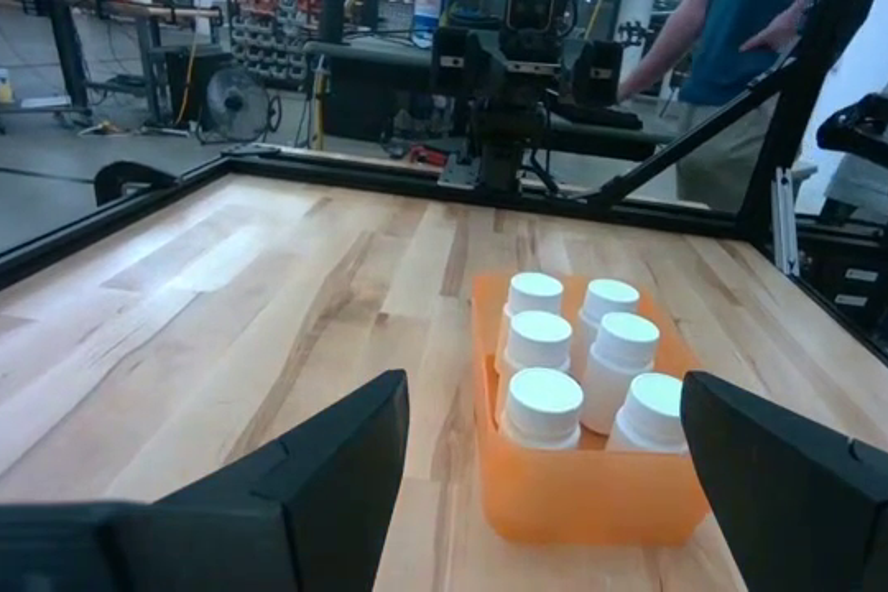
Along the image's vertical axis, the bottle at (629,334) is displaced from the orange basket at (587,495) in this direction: up.
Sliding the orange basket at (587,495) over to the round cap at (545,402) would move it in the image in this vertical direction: up.
